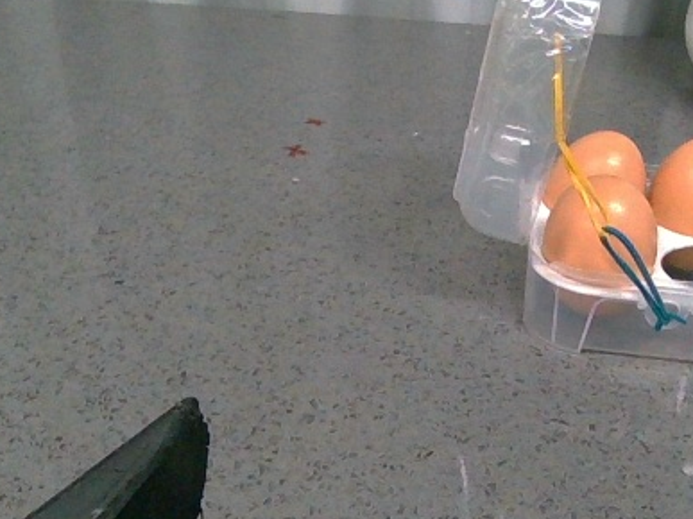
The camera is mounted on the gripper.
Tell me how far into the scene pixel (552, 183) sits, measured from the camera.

It's 27.8 cm away.

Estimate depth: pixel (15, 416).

Its depth is about 24.8 cm.

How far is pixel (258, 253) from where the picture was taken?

Close to 33.4 cm.

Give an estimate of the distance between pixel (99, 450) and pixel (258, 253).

Close to 12.5 cm.

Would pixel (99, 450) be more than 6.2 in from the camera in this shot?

Yep.

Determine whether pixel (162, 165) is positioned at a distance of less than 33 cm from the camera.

Nope.

